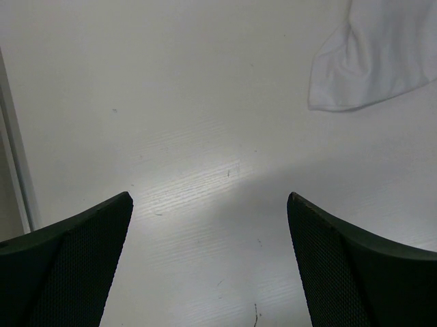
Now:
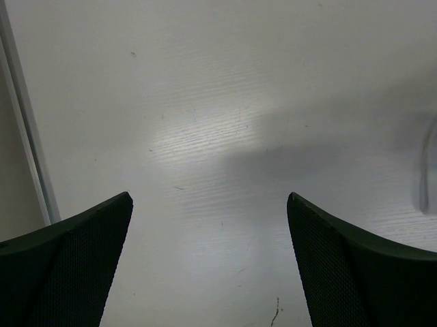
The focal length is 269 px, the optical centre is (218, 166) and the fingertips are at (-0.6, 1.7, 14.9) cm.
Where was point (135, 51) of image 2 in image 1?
[116, 107]
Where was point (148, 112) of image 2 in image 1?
[128, 155]
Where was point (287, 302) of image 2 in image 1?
[264, 306]
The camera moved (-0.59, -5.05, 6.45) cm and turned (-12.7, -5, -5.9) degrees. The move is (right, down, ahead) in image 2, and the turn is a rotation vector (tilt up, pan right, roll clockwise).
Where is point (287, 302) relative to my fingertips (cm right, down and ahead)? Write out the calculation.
Same point in image 1: (264, 306)
Lens distortion: small
Corrected for the turn = (264, 306) rotated by (12.7, 5, 5.9) degrees = (273, 243)
Parallax in y = 243 - 302 = -59 px
Pixels from centre = 243 - 166 = 77 px
Depth = (focal length * move down - pixels from centre * move ahead) / parallax = (269 * (-5.05) - 77 * 6.45) / (-59) = (-1358.45 - 496.65) / (-59) = -1855.1 / (-59) = 31.4 cm
Right of the camera ≈ 8.2 cm
Down from the camera ≈ 16.0 cm
Offset = (right, down, depth) - fingertips = (8.2, 16.0, 31.4) - (-0.6, 1.7, 14.9) = (8.8, 14.3, 16.5) cm
Between the fingers? no
